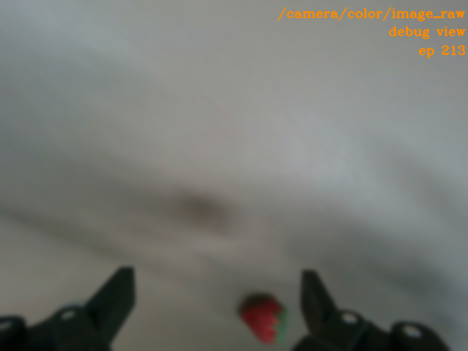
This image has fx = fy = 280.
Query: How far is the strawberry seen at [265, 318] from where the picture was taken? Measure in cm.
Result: 22.1
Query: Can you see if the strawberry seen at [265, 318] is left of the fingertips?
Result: no
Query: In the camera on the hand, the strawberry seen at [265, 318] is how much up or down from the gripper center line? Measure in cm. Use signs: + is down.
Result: 5.2
